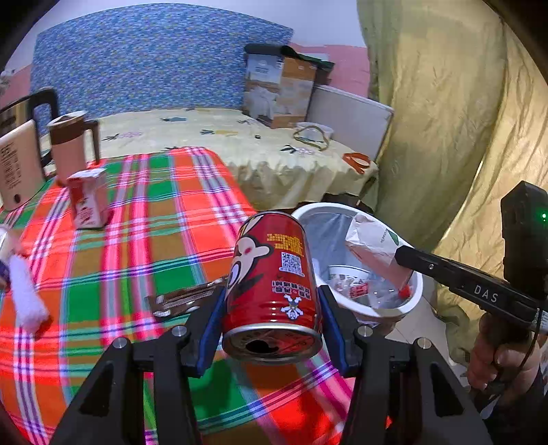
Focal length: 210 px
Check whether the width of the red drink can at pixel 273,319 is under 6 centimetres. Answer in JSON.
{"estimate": true}
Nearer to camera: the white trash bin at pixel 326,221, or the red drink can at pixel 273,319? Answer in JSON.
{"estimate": "red drink can"}
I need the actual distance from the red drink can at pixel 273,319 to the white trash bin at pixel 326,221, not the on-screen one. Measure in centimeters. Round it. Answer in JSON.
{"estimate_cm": 33}
